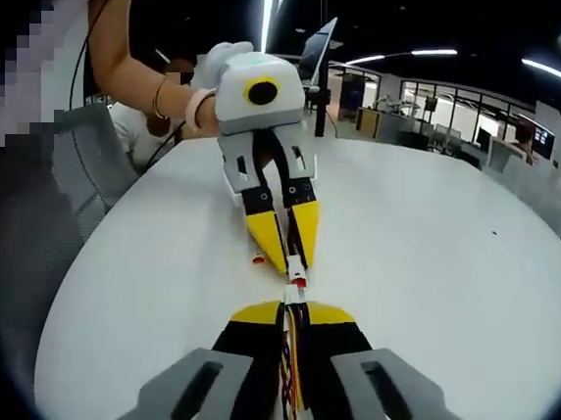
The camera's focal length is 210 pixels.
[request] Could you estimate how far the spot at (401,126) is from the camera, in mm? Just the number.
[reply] 4186
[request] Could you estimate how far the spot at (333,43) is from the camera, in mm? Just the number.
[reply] 4144
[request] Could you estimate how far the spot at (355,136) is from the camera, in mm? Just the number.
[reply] 4345
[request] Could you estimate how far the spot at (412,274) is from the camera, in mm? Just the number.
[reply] 158
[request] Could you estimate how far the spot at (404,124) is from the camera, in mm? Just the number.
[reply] 4149
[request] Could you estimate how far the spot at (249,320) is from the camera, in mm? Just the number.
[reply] 85
